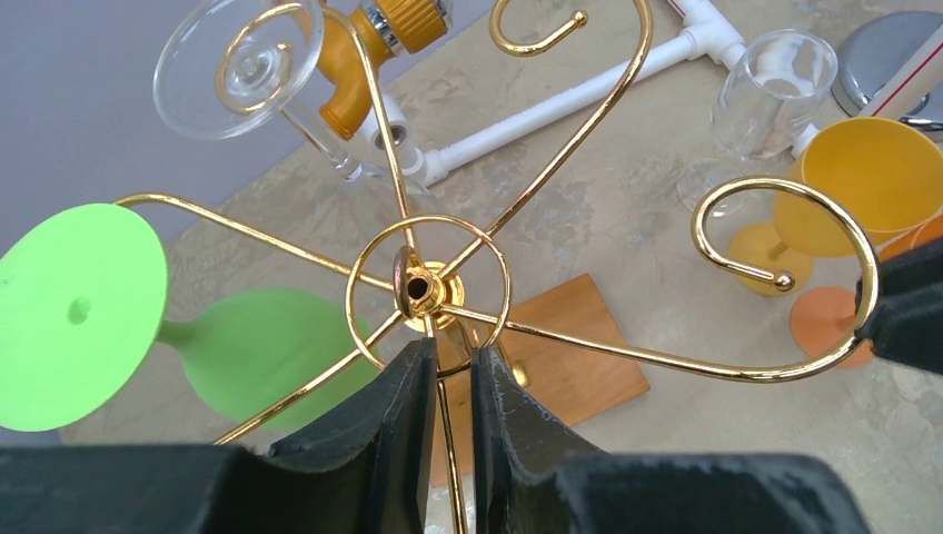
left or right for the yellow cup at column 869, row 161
Right

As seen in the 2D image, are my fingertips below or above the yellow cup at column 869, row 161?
Below

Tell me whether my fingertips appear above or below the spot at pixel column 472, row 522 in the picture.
Above

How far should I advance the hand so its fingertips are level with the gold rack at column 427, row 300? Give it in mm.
14 millimetres

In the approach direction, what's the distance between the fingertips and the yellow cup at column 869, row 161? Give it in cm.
19.9 centimetres

